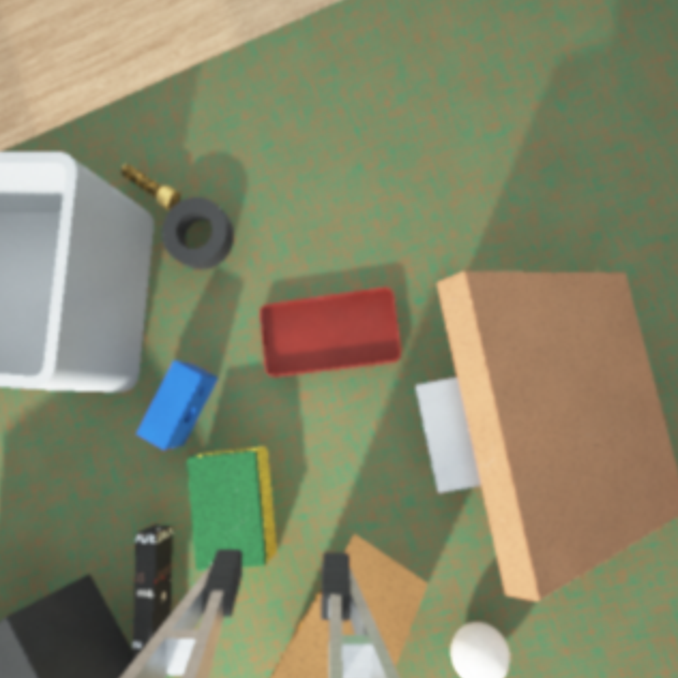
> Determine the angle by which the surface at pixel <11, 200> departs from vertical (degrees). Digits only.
0
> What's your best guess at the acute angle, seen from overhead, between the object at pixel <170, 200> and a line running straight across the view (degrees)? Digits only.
34
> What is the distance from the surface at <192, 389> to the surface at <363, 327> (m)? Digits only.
0.145
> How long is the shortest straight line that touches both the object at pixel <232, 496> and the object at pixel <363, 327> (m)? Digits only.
0.058
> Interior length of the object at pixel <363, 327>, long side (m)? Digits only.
0.108
